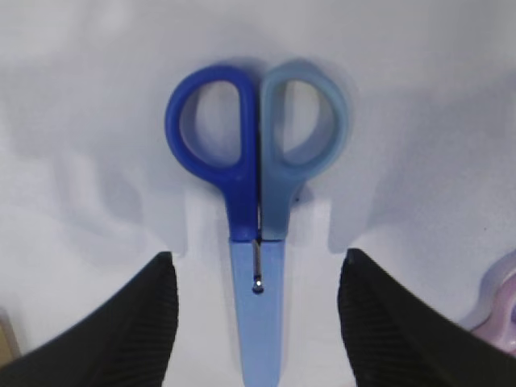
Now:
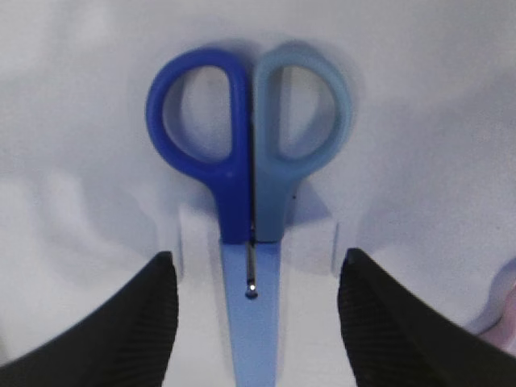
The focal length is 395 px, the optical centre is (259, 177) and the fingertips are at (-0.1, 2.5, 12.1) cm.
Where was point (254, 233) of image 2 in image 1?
[261, 232]
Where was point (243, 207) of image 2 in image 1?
[251, 208]
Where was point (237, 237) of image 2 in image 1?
[245, 236]
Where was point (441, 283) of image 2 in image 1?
[434, 280]
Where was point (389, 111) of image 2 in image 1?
[383, 120]
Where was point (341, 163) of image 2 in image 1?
[340, 168]
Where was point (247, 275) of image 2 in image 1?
[254, 271]
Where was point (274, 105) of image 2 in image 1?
[279, 115]
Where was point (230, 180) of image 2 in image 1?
[239, 183]
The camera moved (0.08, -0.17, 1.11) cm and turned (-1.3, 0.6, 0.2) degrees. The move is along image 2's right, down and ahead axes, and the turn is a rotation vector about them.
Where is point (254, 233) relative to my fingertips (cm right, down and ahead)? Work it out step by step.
In image 1: (261, 232)
Lens distortion: small
Without the rotation = (261, 232) rotated by (1.3, -0.6, -0.2) degrees = (257, 223)
Parallax in y = 223 − 233 = -10 px
Pixels from centre = 223 − 177 = 46 px
Depth = (focal length × move down − pixels from centre × move ahead) ÷ parallax = (395 × (-0.17) − 46 × 1.11) ÷ (-10) = (-67.15 − 51.06) ÷ (-10) = -118.21 ÷ (-10) = 11.8 cm
Right of the camera = (x − centre x) × depth ÷ focal length = (254 − 259) × 11.8 ÷ 395 = -0.1 cm
Down from the camera = (y − centre y) × depth ÷ focal length = (233 − 177) × 11.8 ÷ 395 = 1.7 cm
From the fingertips = (right, down, depth) − fingertips = (-0.1, 1.7, 11.8) − (-0.1, 2.5, 12.1) = (0.0, -0.8, -0.3) cm
Between the fingers? yes
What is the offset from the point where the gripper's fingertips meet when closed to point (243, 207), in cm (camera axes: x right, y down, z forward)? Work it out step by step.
In image 1: (251, 208)
Lens distortion: small
Without the rotation = (251, 208) rotated by (1.3, -0.6, -0.2) degrees = (247, 199)
Parallax in y = 199 − 207 = -8 px, too small to triangulate
Depth by eye ≈ 11.0 cm
Right of the camera = (x − centre x) × depth ÷ focal length = (243 − 259) × 11.0 ÷ 395 = -0.4 cm
Down from the camera = (y − centre y) × depth ÷ focal length = (207 − 177) × 11.0 ÷ 395 = 0.8 cm
From the fingertips = (right, down, depth) − fingertips = (-0.4, 0.8, 11.0) − (-0.1, 2.5, 12.1) = (-0.3, -1.7, -1.1) cm
Between the fingers? no
